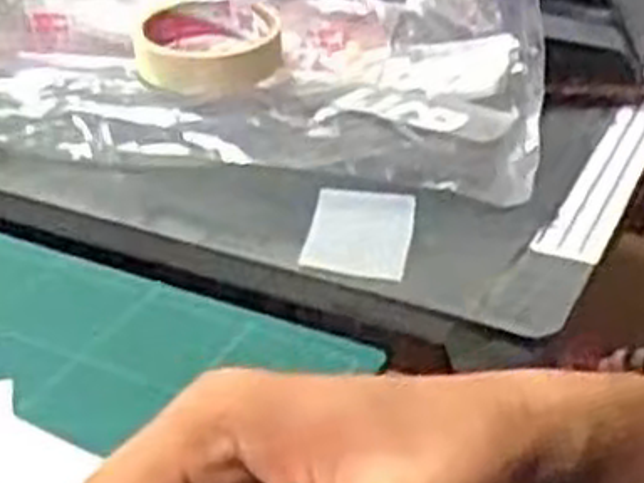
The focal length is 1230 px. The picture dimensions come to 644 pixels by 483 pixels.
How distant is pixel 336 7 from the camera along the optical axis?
0.819m

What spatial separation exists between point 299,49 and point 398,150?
0.146 meters

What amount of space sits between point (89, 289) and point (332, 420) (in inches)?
9.59

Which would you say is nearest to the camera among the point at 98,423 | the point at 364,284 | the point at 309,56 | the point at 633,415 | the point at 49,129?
the point at 633,415

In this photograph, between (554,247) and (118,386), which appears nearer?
(118,386)

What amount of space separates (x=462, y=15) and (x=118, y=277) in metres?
0.341

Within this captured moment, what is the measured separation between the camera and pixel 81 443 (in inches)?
18.38

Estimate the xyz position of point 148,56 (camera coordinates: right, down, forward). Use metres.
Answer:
(-0.100, -0.107, 0.706)

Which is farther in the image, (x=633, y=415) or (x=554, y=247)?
(x=554, y=247)

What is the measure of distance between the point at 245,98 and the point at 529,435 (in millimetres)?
400

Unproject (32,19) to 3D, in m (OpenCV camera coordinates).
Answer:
(-0.189, -0.145, 0.798)

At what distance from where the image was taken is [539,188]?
605 mm

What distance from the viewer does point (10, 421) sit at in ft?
1.528

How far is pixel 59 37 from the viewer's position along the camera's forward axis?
0.774 metres

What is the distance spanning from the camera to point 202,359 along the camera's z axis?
0.493m

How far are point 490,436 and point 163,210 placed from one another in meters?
0.319

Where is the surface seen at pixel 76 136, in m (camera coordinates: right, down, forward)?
(-0.131, -0.056, 0.653)

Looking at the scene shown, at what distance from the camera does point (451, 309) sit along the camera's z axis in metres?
0.538

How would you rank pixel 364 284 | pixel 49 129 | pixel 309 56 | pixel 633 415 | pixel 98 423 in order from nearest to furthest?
pixel 633 415
pixel 98 423
pixel 364 284
pixel 49 129
pixel 309 56

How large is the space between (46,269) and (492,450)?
28.5 centimetres

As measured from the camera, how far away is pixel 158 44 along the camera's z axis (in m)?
0.742

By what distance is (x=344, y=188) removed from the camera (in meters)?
0.608

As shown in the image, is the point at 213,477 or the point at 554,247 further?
the point at 554,247
